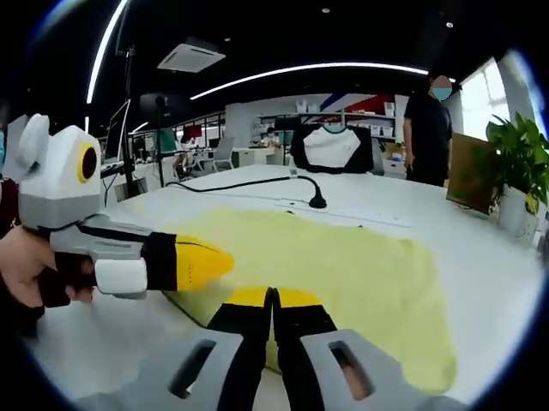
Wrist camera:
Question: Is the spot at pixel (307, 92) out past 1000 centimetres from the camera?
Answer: no

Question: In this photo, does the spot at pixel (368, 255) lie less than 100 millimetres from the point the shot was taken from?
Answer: no

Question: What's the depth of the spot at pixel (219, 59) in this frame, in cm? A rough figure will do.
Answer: 231 centimetres

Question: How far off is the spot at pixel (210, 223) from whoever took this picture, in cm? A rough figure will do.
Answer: 27 centimetres

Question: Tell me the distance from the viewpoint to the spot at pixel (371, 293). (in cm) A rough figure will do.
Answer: 13 centimetres

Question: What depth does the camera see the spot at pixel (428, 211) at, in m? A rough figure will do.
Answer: 0.33 metres

